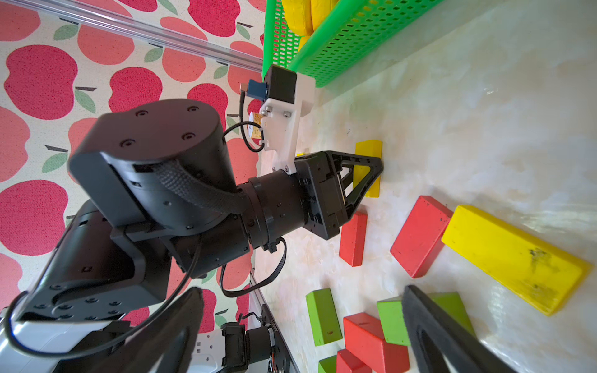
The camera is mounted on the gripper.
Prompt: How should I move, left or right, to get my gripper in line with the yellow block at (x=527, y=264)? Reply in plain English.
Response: Horizontally, the yellow block at (x=527, y=264) is offset from the gripper to the right.

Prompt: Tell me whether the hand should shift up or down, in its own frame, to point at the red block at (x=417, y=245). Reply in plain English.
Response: In the tool frame, the vertical direction toward the red block at (x=417, y=245) is down.

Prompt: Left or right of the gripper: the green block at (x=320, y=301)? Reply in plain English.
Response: Relative to the gripper, the green block at (x=320, y=301) is on the right.

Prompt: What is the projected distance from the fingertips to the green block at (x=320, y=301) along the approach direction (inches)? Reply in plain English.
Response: Along the gripper's pointing direction, the green block at (x=320, y=301) lies ahead of the fingertips by 5.2in.

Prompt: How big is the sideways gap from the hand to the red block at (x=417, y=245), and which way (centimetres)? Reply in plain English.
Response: The off-center distance of the red block at (x=417, y=245) from the gripper centerline is 9.9cm right.

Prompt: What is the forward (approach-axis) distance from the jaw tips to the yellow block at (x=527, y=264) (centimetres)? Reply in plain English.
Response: Only counting the approach direction, the yellow block at (x=527, y=264) is forward of the fingertip plane by 2.3cm.

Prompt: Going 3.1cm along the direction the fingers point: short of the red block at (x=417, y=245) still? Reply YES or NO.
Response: YES.

